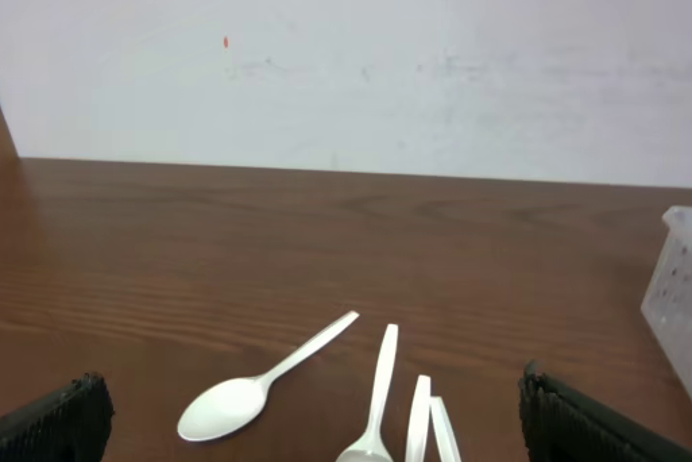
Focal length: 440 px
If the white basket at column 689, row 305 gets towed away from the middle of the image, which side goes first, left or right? Right.
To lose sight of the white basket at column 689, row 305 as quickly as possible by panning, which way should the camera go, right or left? Left.
